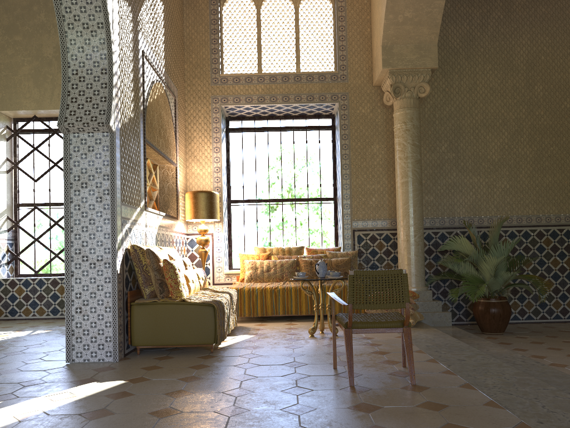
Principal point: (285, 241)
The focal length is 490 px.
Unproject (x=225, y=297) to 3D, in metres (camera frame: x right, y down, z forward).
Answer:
(-0.98, 0.92, 8.05)

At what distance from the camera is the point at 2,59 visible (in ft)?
38.6

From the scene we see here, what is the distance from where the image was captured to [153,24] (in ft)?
29.5

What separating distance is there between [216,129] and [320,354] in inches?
268

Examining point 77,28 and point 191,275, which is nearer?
point 77,28

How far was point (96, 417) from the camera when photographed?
14.2 feet

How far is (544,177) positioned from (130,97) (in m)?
9.50

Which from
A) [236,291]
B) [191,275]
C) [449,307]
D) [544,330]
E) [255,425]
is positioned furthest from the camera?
[449,307]

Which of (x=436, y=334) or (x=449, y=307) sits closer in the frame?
(x=436, y=334)

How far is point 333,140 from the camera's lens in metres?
12.7

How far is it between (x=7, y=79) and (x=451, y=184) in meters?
10.9

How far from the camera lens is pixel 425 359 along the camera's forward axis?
6.33 m

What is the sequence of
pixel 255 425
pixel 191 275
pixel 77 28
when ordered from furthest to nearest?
pixel 191 275 > pixel 77 28 > pixel 255 425

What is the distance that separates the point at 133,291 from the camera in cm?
719

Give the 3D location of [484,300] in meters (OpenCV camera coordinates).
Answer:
(4.12, 1.22, 10.17)

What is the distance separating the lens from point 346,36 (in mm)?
11783

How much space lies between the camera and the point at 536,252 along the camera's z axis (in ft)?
38.2

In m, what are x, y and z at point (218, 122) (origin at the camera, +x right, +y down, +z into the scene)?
(-1.58, -2.82, 11.73)

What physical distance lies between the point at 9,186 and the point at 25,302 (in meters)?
2.92

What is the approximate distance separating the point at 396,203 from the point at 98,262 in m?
7.29

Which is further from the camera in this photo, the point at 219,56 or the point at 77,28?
the point at 219,56

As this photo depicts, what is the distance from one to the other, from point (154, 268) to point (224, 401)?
120 inches

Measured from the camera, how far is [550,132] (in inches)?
461
